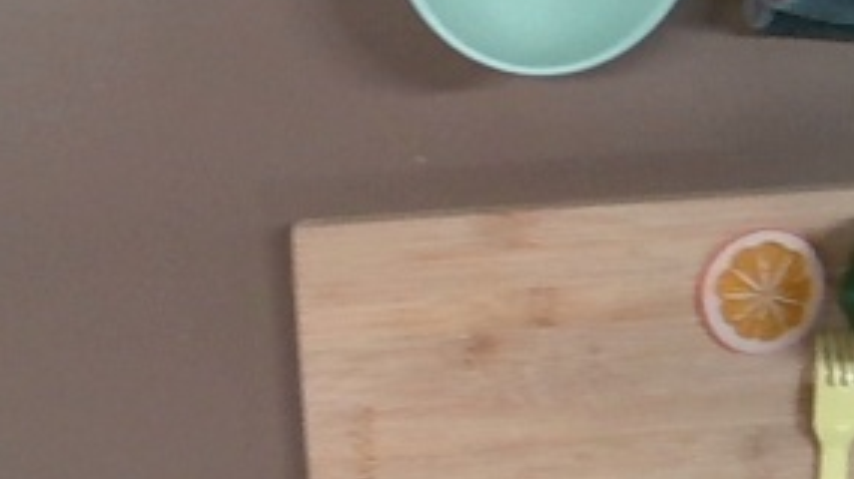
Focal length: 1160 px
Query: How wide do my fingers need to spread to hold the orange slice at (765, 288)? Tell me briefly.
Result: About 2.2 inches.
Query: Using depth, how far is the cutting board at (552, 474) from the orange slice at (765, 288)? Tell me briefly.
Result: Just about 5.1 inches.
Query: I'd like the distance from the camera to the cutting board at (552, 474). Tell me briefly.
Result: 21.5 inches.
